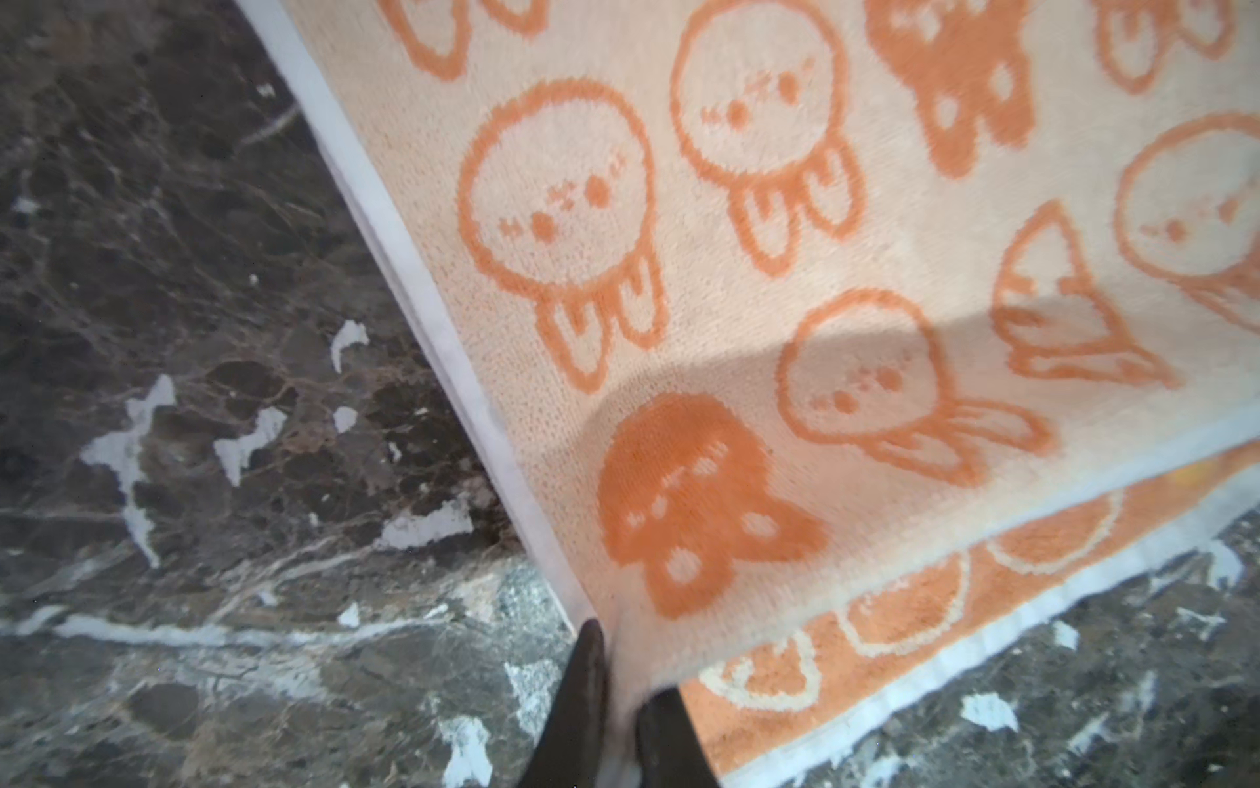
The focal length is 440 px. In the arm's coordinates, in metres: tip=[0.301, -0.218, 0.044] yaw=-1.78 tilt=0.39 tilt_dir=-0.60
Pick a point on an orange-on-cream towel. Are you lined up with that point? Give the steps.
Orange-on-cream towel: at (824, 272)
Spot straight below the gripper: (596, 589)
Gap right in the picture ≈ 0.061 m
Gap up in the picture ≈ 0.077 m
Picture right, in the arm's axes = (cos(yaw), sin(yaw)) = (cos(-1.78), sin(-1.78)) = (-0.208, -0.978)
Picture up, in the arm's axes = (-sin(yaw), cos(yaw)) = (0.978, -0.208)
Move = gap right · picture right + gap up · picture up = 0.061 · (-0.208, -0.978) + 0.077 · (0.978, -0.208) = (0.063, -0.076) m
Goal = tip + move = (0.301, -0.218) + (0.063, -0.076) = (0.364, -0.294) m
Length of the move = √(0.063² + (-0.076)²) = 0.099 m
Lined up (within 0.02 m)? 0.099 ≥ 0.02, so no
